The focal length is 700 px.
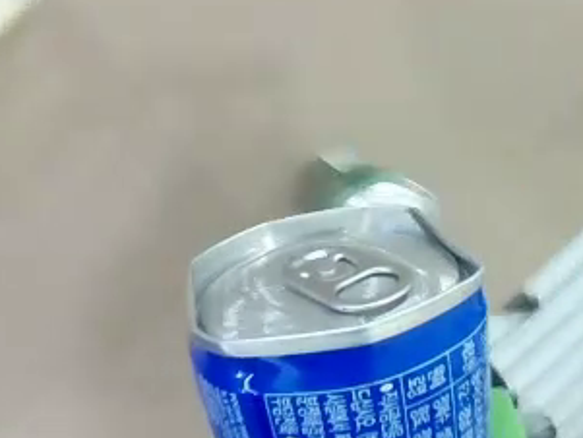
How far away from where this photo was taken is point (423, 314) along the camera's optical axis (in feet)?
0.34

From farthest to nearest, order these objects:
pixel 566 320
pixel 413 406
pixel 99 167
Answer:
pixel 566 320
pixel 99 167
pixel 413 406

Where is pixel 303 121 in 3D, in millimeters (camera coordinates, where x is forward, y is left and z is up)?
(443, -7, 62)

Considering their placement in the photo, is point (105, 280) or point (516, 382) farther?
point (516, 382)

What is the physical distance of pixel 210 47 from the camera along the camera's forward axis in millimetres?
430

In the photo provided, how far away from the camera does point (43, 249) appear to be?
17.00 inches

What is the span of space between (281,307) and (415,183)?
35.7 centimetres

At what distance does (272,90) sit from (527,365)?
378 millimetres

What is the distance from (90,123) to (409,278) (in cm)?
35.5

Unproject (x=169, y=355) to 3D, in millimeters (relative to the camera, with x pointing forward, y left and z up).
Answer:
(450, 81, -89)

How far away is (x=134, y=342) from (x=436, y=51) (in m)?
0.27

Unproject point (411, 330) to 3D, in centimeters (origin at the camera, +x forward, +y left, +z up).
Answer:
(10.1, -1.8, -1.6)

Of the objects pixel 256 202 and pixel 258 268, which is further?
pixel 256 202

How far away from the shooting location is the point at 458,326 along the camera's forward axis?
0.345ft

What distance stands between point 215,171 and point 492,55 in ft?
0.66

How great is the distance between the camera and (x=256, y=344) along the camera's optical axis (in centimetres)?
10.4

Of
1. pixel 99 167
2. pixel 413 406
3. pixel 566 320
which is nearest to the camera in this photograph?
pixel 413 406

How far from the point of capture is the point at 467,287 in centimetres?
10.6

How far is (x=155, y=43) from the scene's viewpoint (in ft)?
1.40

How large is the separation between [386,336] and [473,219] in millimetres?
381

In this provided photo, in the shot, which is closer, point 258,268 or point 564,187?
point 258,268

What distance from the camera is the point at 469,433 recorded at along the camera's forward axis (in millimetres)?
110

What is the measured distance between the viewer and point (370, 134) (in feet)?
1.47
